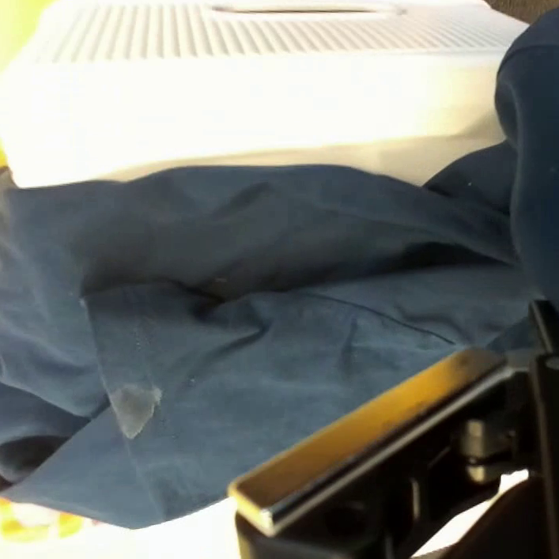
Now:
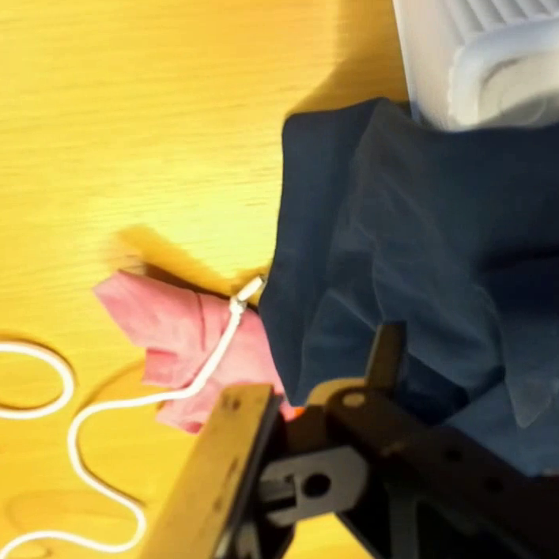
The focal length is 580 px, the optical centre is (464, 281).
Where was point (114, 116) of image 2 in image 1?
out of view
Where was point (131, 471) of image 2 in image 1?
out of view
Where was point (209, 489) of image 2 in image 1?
on the gripper
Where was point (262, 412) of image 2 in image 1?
on the gripper
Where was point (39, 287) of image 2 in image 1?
out of view
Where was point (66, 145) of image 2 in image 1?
out of view
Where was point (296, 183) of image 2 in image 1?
out of view
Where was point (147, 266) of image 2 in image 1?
out of view
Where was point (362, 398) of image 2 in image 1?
on the gripper
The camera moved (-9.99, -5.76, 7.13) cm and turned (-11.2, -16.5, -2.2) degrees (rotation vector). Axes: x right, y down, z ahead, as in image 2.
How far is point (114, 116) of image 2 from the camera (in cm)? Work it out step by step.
In image 1: out of view, so can't triangulate
Depth ≈ 30.9 cm
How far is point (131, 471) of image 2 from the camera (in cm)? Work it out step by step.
In image 1: out of view, so can't triangulate
Depth ≈ 50.7 cm
